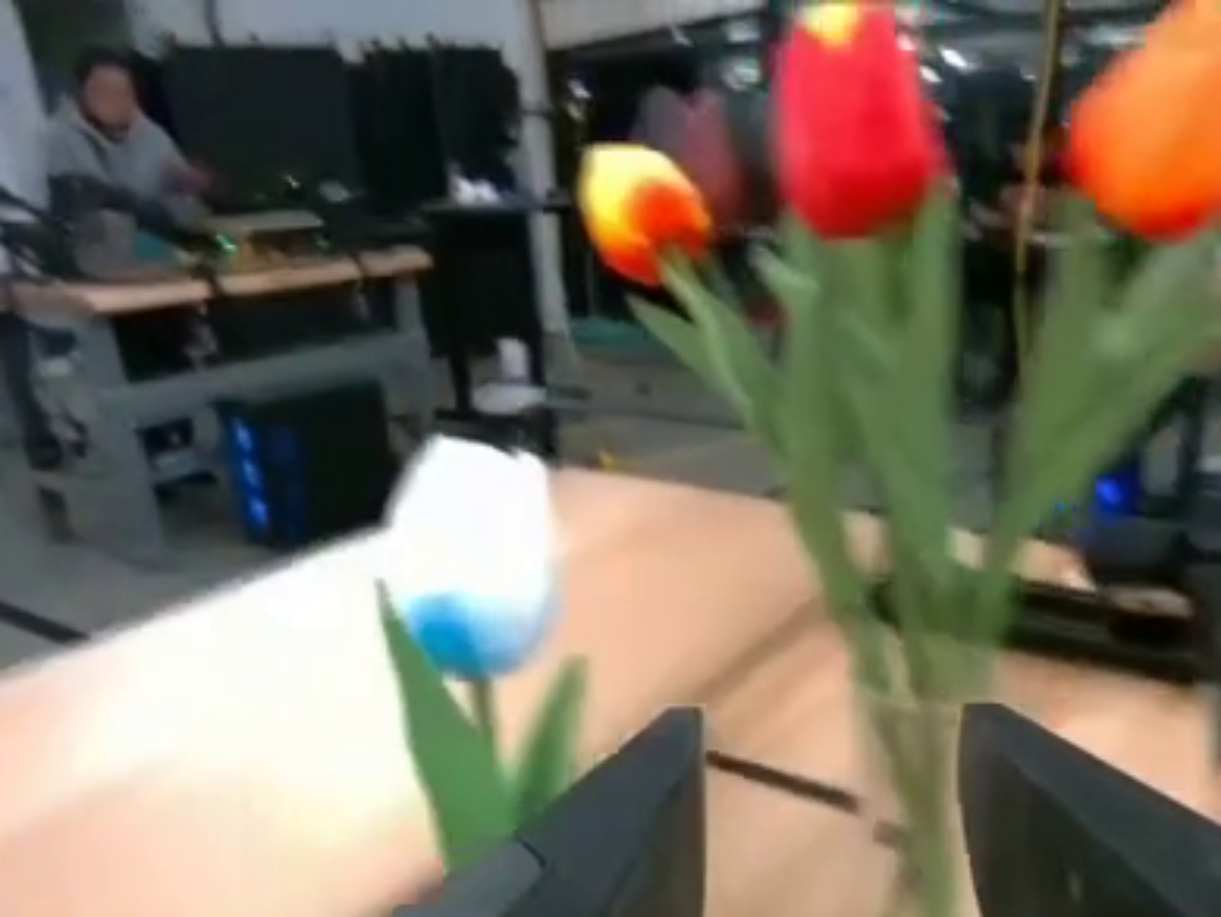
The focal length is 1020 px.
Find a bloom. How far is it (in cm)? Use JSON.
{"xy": [858, 152], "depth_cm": 21.6}
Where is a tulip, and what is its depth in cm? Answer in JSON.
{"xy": [1172, 120], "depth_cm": 19.4}
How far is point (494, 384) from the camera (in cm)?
474.4
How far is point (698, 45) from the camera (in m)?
4.863
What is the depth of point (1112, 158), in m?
0.202
